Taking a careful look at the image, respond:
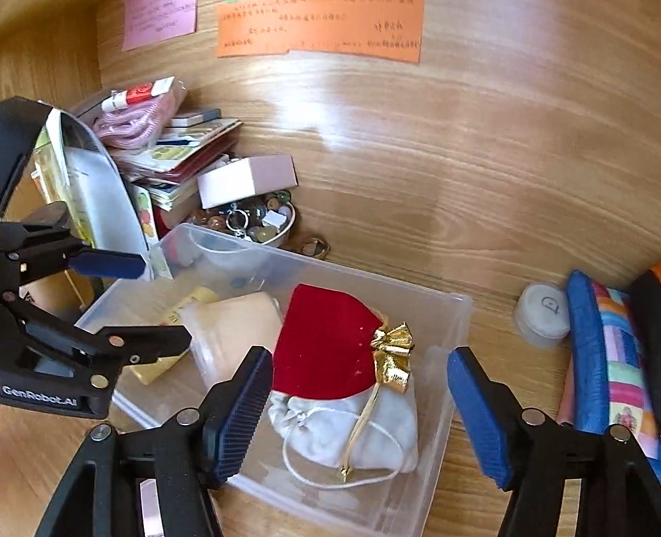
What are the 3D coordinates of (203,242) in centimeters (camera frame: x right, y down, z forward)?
(-11.8, -2.4, 28.2)

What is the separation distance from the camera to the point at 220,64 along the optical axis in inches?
10.93

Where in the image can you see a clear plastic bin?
[442,393]

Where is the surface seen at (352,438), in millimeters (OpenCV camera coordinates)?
(11, 99, 168)

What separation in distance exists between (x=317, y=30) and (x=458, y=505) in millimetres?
389

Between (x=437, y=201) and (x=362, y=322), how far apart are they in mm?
155

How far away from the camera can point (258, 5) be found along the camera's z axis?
222 mm

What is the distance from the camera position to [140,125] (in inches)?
9.90

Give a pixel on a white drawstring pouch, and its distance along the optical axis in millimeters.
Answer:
(364,427), 168 millimeters

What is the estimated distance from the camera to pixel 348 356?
0.18 metres

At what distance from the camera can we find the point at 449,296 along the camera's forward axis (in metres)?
0.21

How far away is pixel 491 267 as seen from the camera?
298 mm

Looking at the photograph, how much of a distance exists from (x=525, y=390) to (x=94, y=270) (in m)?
0.34

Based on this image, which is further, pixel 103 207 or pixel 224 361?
pixel 103 207

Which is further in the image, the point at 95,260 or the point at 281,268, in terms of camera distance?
the point at 281,268

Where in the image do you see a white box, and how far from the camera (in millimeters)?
(250, 178), 264 millimeters

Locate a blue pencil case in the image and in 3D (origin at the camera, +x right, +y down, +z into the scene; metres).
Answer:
[608,370], at (0.202, 0.075, 0.160)

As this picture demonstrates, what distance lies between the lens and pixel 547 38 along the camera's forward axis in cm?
15.3

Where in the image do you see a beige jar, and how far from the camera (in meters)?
(239, 329), 0.207 meters

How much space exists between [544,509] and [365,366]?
0.14 meters

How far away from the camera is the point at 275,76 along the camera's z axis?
0.27 meters

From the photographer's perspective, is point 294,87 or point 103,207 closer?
point 294,87

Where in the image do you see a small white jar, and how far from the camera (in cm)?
[545,313], 25.2 cm
